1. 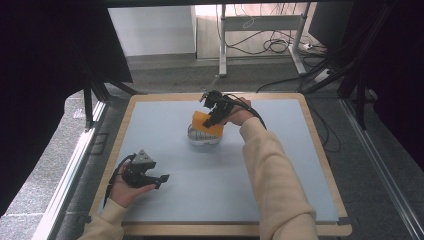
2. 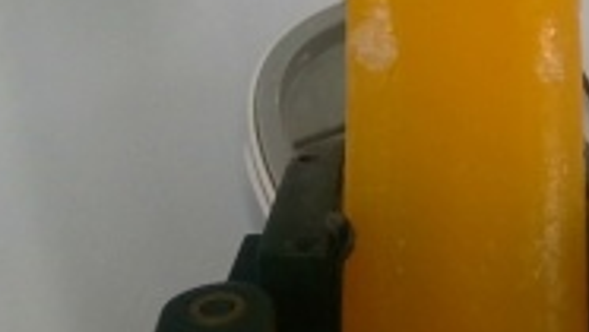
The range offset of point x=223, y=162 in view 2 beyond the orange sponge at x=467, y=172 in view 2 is 15 centimeters.
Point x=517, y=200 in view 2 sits 8 centimeters from the camera.
